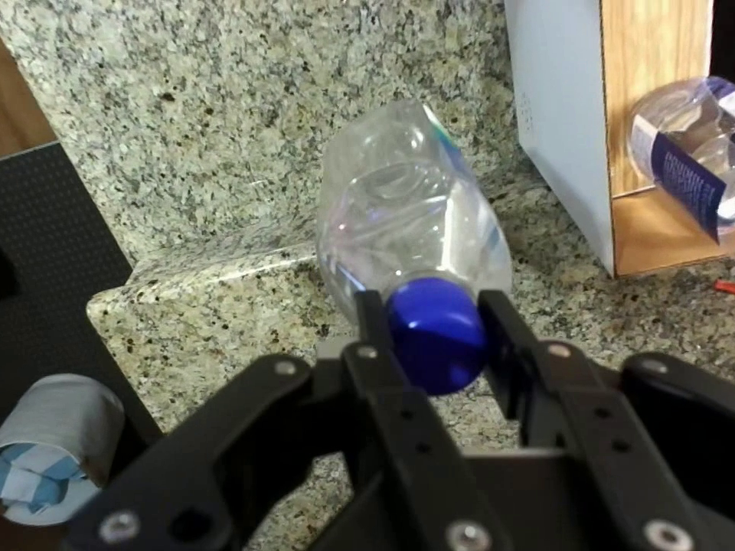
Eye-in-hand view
**what depth is the blue cap at (437, 344) at**
about 0.156 m

**Which of these two is further from the camera: point (474, 213), point (357, 99)?**
point (357, 99)

**Determine whether point (565, 225) is positioned at a distance of less than 0.8 m from the camera. Reply YES or NO.**
YES

**Please report the distance between the lens and point (596, 262).**
about 0.532 m

**Checking: how far is point (379, 500) from my camera right now?**
about 0.086 m

